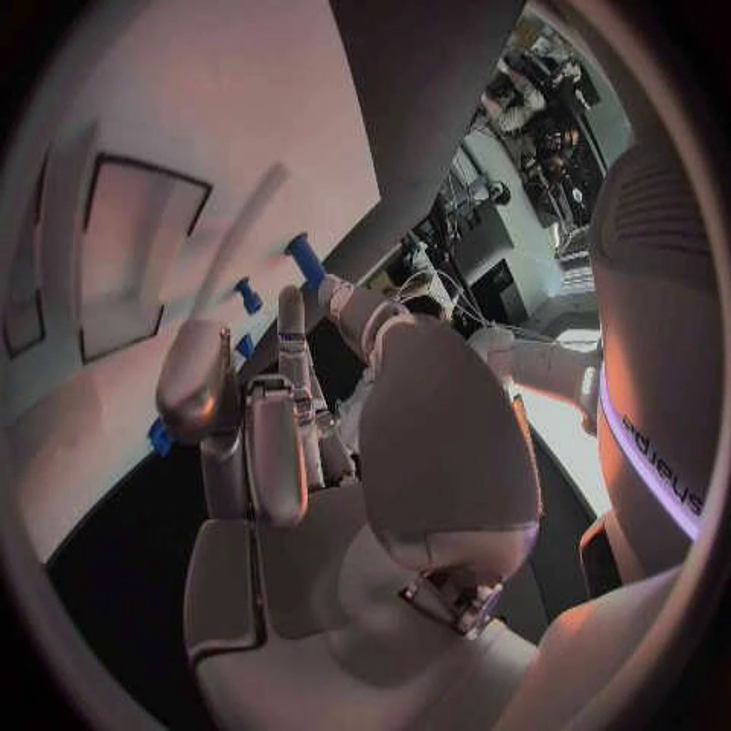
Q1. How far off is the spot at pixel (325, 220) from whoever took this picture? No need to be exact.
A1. I'd estimate 16cm.

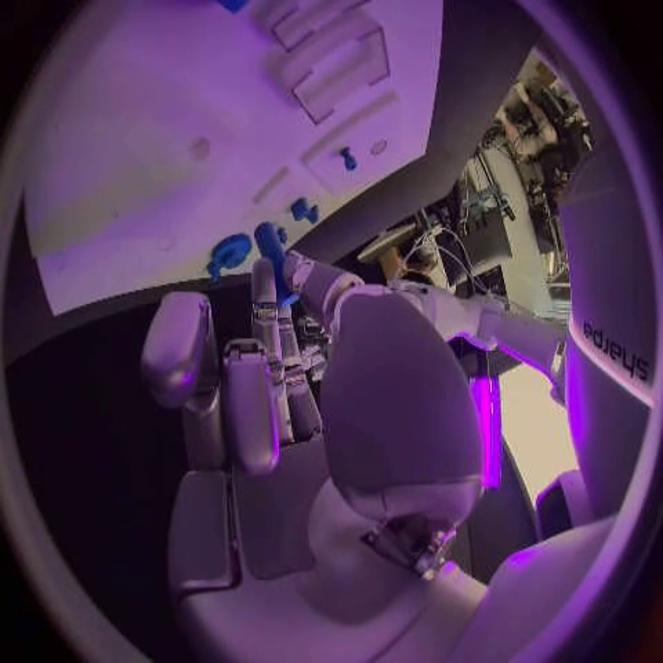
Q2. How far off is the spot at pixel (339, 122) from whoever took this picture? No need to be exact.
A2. I'd estimate 13cm.

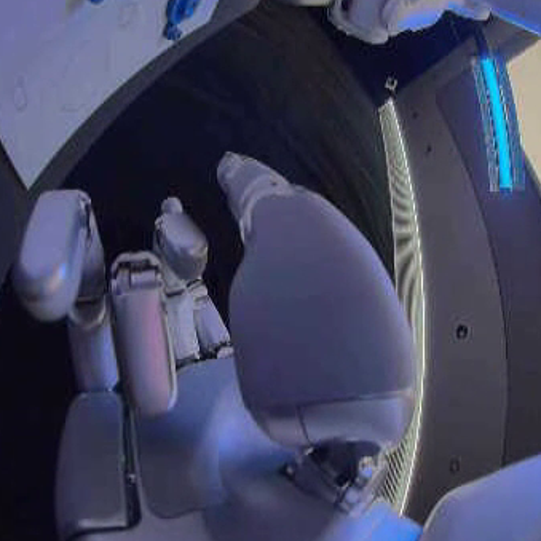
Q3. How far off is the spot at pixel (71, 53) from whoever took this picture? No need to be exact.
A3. I'd estimate 8cm.

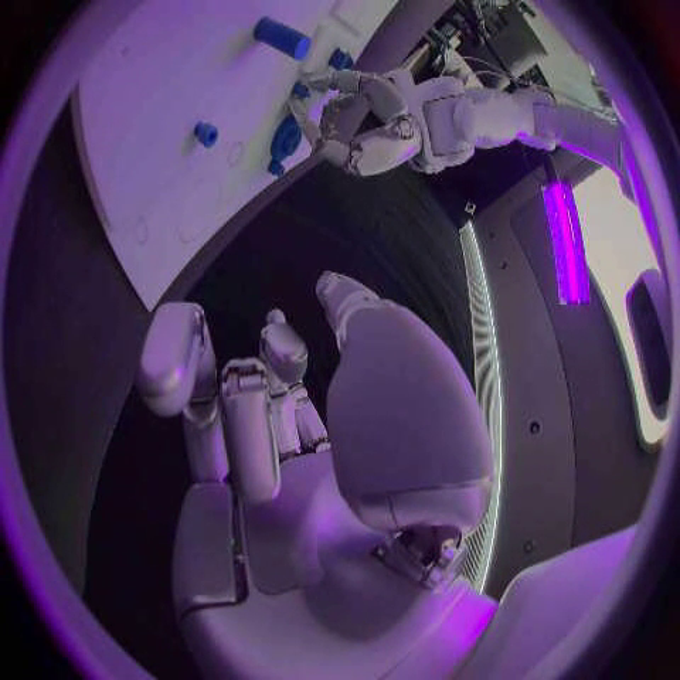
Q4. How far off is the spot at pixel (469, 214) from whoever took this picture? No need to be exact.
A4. I'd estimate 252cm.

